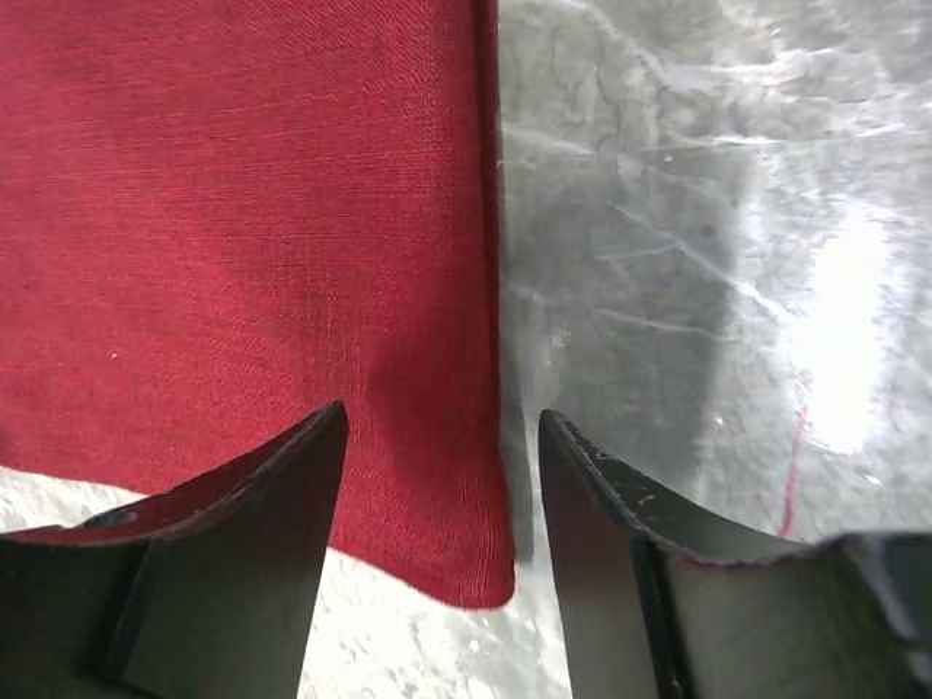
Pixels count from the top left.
Query: How far is the red cloth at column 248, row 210 from the end of the gripper fingers? No need to be exact. Tell me briefly.
Result: 8 centimeters, roughly.
